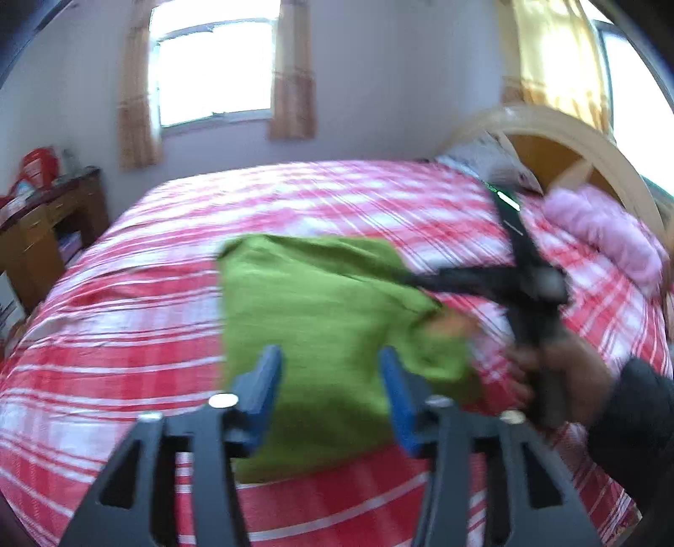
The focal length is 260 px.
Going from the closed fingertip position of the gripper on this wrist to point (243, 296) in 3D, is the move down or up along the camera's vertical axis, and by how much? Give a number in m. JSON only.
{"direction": "up", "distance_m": 0.026}

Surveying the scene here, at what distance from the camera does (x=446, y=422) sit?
6.2 centimetres

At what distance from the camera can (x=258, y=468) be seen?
133 millimetres

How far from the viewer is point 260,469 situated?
133 millimetres

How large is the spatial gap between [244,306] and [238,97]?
85.15 inches

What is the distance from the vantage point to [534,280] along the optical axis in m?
0.15

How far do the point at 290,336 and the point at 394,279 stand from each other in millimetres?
157

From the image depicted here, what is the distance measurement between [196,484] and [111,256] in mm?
569

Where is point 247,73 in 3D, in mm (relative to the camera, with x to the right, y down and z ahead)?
(-667, -1736, 1476)

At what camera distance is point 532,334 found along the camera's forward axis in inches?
6.60

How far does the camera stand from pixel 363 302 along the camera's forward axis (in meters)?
0.25

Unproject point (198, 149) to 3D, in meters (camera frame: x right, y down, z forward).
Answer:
(-1.039, -1.094, 1.649)

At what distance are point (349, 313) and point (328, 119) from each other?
2112 millimetres

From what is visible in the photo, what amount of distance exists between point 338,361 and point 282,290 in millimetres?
97

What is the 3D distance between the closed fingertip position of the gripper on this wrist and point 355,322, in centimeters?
9.6

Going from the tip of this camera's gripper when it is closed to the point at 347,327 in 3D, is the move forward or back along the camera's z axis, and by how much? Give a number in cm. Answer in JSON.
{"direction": "forward", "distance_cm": 8.7}

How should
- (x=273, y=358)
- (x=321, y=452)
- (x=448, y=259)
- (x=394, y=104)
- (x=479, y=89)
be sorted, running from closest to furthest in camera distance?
(x=273, y=358) < (x=321, y=452) < (x=448, y=259) < (x=479, y=89) < (x=394, y=104)

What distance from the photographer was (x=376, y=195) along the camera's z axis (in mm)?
704

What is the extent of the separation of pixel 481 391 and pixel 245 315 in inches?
8.82

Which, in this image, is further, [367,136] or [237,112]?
[367,136]

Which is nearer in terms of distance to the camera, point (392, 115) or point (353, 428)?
point (353, 428)

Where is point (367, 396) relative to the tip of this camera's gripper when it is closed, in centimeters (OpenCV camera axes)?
(2.8, 4.4, 4.1)

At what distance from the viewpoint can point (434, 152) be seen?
2.01 meters

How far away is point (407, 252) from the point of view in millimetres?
416

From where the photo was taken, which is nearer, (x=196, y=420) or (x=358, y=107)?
(x=196, y=420)

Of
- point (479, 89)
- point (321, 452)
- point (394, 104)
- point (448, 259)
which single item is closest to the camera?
point (321, 452)

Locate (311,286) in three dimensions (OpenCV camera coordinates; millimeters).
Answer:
(-18, 0, 262)
